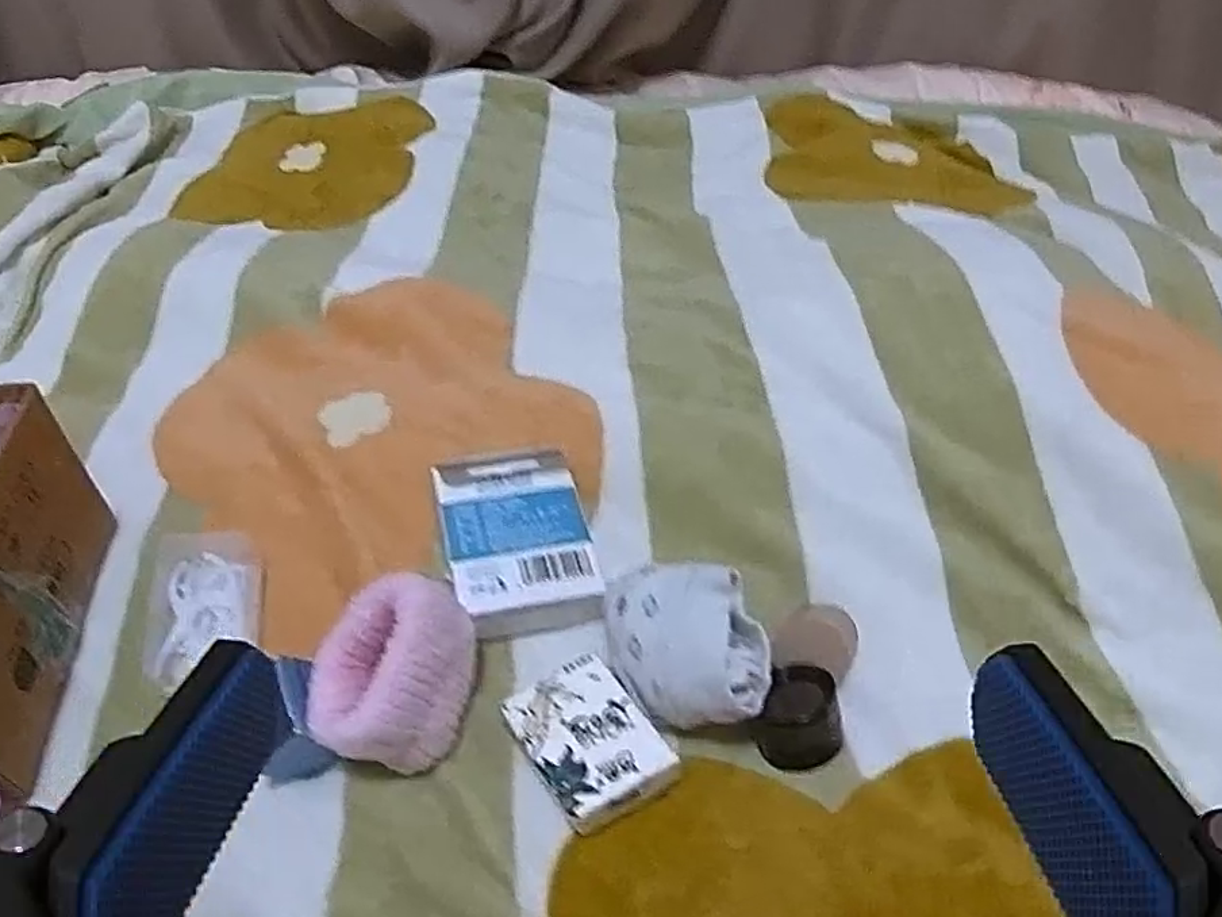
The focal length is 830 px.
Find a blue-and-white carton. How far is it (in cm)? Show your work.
Pixel: (515, 540)
Edges: (442, 556), (591, 531)
Span in pixels = √((591 − 442)² + (556 − 531)²) = 151 px
Actual span ≈ 6.8 cm
Depth = focal length × actual span / span in pixels = 830 × 6.8 / 151 = 37.4 cm
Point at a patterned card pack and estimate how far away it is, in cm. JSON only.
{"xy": [595, 741], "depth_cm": 30.0}
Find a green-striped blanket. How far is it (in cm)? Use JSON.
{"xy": [888, 441], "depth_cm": 41.4}
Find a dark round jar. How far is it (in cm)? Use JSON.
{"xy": [800, 716], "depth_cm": 30.5}
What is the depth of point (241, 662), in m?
0.097
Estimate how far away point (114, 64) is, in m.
0.942
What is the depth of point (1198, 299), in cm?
52.1
